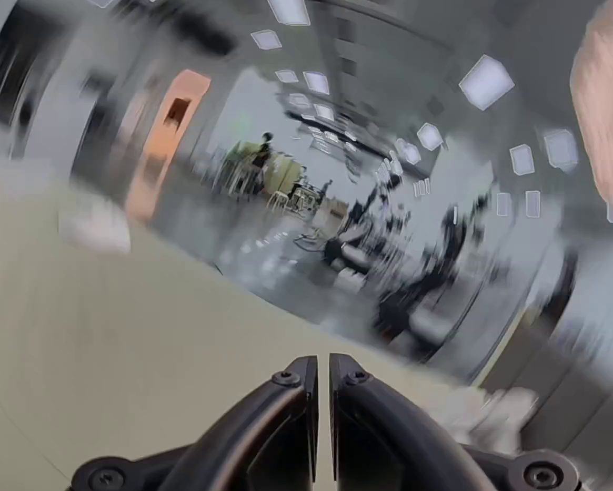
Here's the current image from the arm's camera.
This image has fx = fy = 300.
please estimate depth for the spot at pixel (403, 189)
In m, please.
3.26

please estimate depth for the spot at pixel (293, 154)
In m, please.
3.54

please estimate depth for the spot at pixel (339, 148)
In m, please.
3.45

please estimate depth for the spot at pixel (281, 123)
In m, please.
3.52

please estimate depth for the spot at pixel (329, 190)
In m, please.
3.47

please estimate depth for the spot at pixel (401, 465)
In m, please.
0.06

